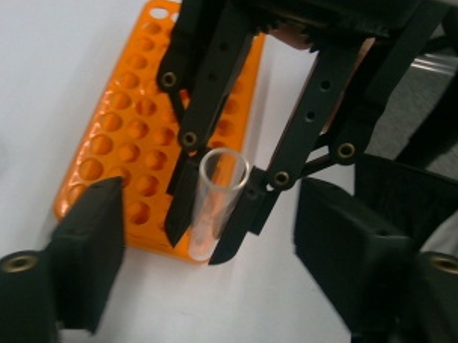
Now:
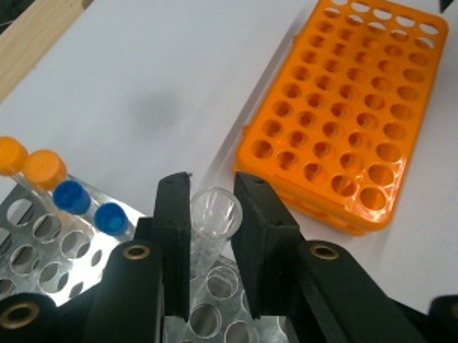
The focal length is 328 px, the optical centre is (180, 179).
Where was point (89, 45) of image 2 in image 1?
out of view
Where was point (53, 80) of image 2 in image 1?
out of view
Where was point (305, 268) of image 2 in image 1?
on the gripper
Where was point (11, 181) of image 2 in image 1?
out of view
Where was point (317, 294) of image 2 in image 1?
on the gripper
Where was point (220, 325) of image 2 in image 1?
out of view
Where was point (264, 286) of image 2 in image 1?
on the gripper
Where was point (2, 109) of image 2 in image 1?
out of view
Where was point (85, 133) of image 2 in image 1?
out of view
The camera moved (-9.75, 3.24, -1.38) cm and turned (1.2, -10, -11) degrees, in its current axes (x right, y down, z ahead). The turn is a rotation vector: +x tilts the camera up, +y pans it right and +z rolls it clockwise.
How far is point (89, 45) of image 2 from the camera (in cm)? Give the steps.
Same point in image 1: out of view, so can't triangulate
Depth: about 38.5 cm
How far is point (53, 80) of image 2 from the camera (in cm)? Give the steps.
Same point in image 1: out of view, so can't triangulate
Depth: about 36.5 cm
